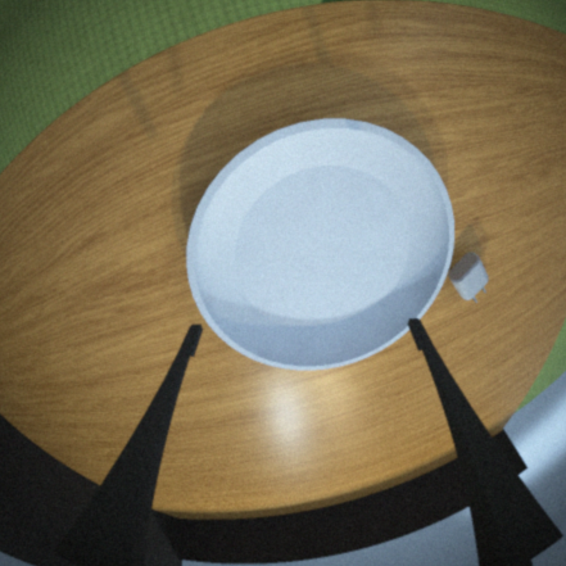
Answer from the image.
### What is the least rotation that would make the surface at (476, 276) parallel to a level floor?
approx. 2 degrees

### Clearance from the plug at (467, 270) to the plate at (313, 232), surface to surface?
approx. 2.2 cm

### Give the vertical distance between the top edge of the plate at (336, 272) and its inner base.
approx. 1.8 cm

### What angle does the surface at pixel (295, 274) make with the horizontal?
approx. 0 degrees

